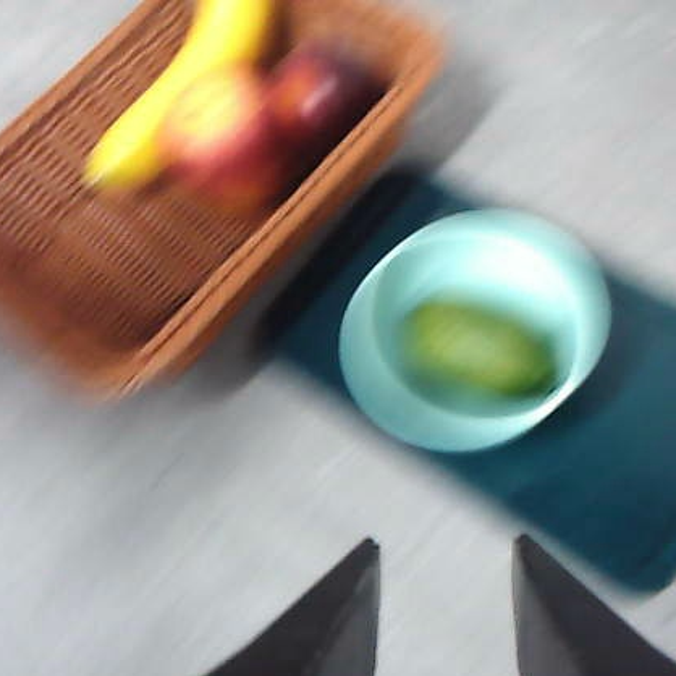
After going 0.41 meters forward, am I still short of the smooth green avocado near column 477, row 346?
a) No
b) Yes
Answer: a
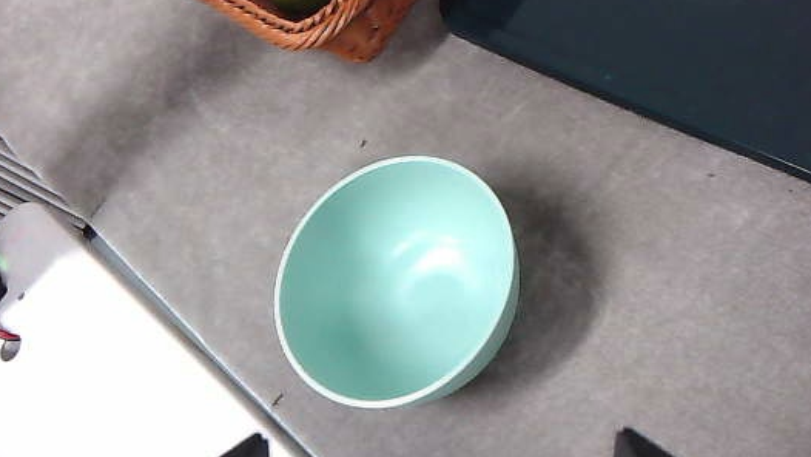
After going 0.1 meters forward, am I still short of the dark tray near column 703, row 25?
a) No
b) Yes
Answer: b
